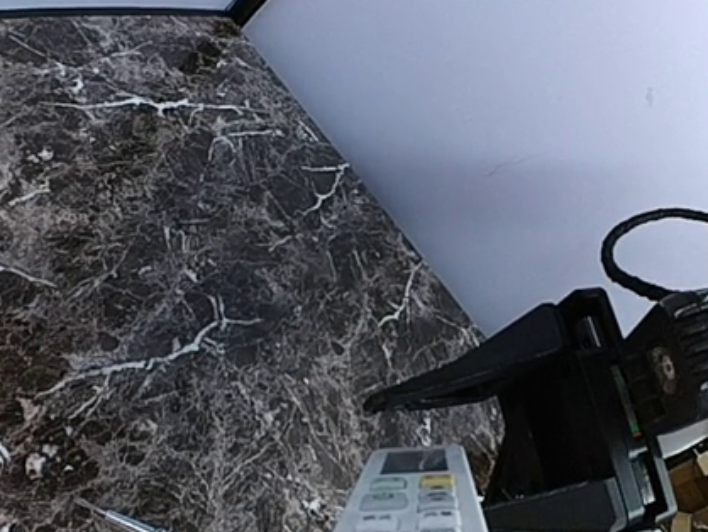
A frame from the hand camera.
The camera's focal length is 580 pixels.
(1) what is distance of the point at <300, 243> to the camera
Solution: 635 mm
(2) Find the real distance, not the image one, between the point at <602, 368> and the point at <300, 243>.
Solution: 457 mm
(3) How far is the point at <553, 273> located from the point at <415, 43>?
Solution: 396 mm
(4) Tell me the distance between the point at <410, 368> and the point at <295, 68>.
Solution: 518 mm
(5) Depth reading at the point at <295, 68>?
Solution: 892 mm
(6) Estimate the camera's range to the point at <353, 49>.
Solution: 845 mm
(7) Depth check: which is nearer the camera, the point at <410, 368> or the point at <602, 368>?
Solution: the point at <602, 368>
